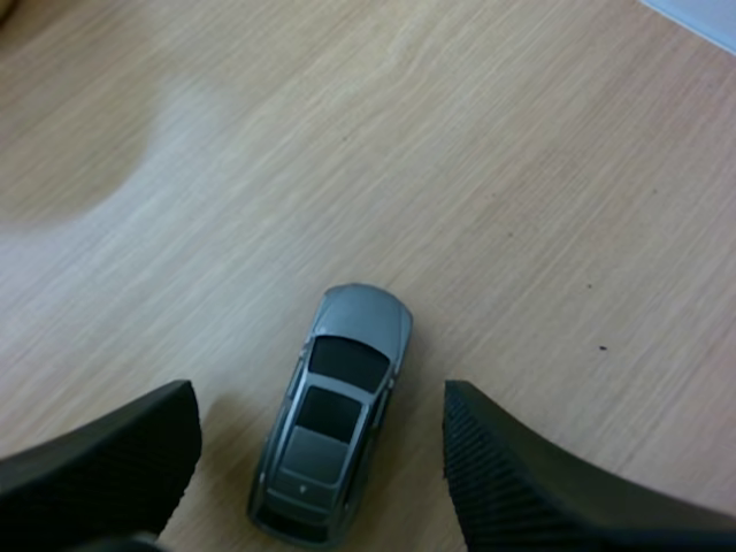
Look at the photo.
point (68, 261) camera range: 5 in
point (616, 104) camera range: 5 in
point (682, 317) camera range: 4 in
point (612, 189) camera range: 5 in
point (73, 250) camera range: 5 in
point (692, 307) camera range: 4 in
